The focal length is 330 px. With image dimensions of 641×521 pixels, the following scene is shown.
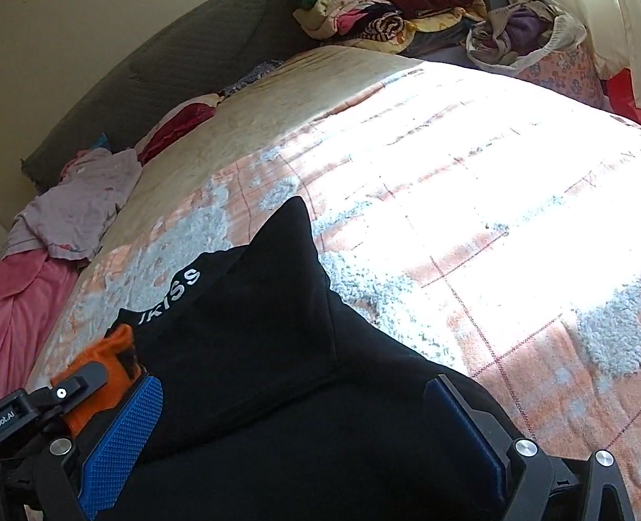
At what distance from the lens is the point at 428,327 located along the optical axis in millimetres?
188

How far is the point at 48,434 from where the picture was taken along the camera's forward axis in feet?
0.457

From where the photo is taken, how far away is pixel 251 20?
4.844ft

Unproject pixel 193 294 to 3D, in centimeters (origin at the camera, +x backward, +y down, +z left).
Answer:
(-31.5, 3.4, 13.0)

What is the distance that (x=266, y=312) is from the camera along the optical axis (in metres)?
0.240

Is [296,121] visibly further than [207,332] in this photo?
Yes

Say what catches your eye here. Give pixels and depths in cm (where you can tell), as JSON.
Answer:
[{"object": "lilac garment", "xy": [84, 205], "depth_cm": 85.8}, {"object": "full laundry bag", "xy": [524, 35]}, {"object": "cuff", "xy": [110, 359], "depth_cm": 18.2}]

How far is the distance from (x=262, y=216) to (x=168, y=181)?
0.570 metres

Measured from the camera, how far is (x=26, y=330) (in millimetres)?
517

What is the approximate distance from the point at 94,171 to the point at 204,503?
1.555 metres

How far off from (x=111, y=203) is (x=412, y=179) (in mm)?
954

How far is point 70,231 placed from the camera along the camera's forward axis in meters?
0.751

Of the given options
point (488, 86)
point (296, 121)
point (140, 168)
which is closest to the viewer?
point (488, 86)

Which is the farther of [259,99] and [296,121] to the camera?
[259,99]

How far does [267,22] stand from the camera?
1.496 metres

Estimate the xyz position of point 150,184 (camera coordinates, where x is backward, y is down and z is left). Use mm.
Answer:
(-934, -256, 542)

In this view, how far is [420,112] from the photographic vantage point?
40.8 cm

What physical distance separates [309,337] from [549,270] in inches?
6.47
